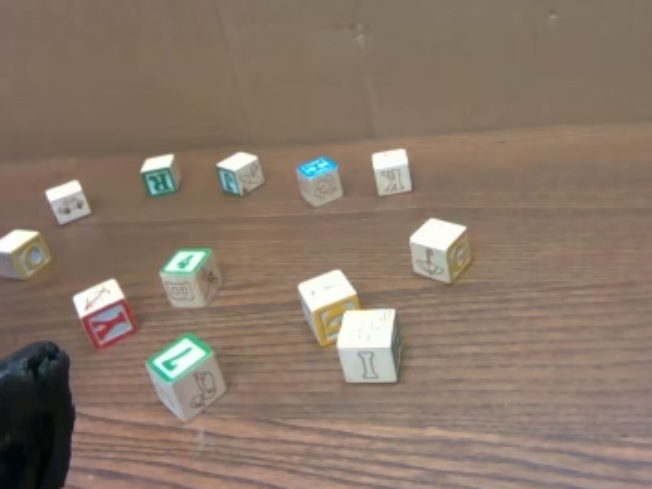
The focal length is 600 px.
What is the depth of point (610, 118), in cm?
59.9
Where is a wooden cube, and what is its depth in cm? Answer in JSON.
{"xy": [100, 304], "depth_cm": 39.8}
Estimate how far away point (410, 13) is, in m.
0.59
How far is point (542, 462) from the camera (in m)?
0.28
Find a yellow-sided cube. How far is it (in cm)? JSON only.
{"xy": [327, 295], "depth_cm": 37.0}
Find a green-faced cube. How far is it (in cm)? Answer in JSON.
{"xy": [186, 368], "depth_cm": 32.9}
